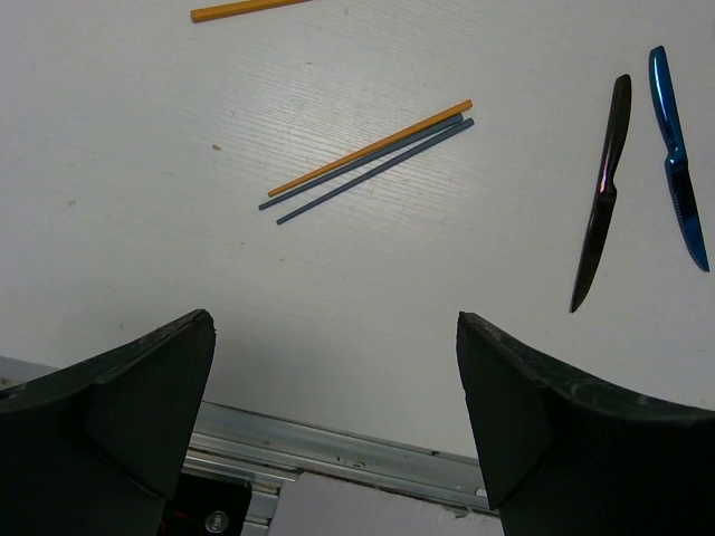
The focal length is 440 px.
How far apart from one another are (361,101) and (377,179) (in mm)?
65

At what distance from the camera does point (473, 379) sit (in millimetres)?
129

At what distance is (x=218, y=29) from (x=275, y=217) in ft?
0.504

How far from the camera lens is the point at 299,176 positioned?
1.192 ft

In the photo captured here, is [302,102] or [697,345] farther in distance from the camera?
[697,345]

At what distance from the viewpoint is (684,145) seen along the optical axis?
15.85 inches

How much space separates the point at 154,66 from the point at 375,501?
0.415 metres

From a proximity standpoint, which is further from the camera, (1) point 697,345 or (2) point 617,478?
(1) point 697,345

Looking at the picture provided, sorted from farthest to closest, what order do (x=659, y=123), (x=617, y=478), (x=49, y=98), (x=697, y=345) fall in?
(x=697, y=345) → (x=659, y=123) → (x=49, y=98) → (x=617, y=478)

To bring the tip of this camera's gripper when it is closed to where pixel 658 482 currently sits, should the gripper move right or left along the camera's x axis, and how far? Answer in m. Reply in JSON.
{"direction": "right", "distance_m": 0.045}

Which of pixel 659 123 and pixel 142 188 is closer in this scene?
pixel 142 188

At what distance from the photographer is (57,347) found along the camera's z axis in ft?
1.159

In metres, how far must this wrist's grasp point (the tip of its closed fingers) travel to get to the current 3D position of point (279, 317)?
0.231

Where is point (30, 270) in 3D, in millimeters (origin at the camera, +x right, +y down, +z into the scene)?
(-253, -1, 345)

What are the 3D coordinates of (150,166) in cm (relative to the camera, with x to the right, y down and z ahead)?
(-15.9, -8.4, 34.8)

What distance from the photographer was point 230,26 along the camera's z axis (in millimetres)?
345

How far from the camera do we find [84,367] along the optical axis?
0.309 ft

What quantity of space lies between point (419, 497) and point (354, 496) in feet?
0.212

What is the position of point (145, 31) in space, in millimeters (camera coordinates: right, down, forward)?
(-158, -187, 337)

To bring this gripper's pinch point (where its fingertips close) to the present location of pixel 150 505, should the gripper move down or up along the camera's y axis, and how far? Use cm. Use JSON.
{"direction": "down", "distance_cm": 3.9}

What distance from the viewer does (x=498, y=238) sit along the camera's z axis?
0.391 meters

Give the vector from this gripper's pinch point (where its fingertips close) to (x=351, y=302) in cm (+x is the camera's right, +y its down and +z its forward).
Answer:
(0.7, 0.9, 23.0)

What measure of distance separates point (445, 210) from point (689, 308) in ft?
0.882

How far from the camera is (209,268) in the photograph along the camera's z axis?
36.2cm

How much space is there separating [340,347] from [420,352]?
73 millimetres

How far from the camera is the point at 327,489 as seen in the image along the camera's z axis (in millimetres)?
391

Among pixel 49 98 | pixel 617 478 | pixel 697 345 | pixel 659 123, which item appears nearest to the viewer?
pixel 617 478
